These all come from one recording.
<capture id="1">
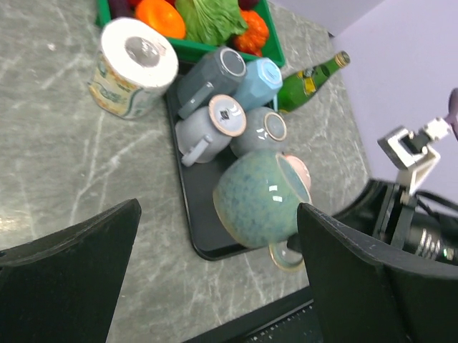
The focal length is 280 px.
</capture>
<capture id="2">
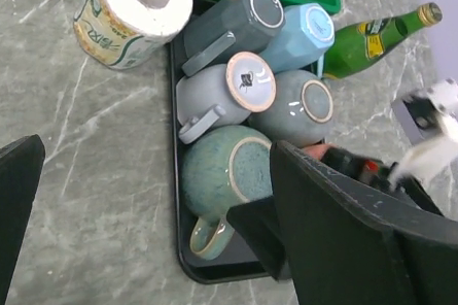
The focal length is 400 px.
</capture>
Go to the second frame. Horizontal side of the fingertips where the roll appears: left
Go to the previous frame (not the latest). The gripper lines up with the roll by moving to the left.
